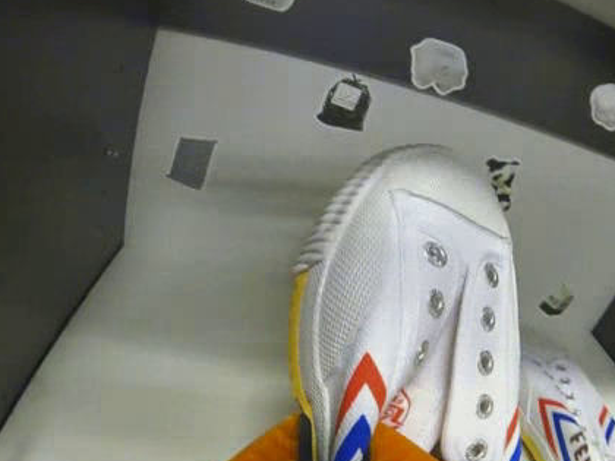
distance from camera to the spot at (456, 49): 30.4 cm.
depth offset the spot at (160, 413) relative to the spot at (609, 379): -11.7 cm.
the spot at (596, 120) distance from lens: 32.3 cm.
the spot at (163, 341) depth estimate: 29.7 cm.
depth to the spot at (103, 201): 30.8 cm.
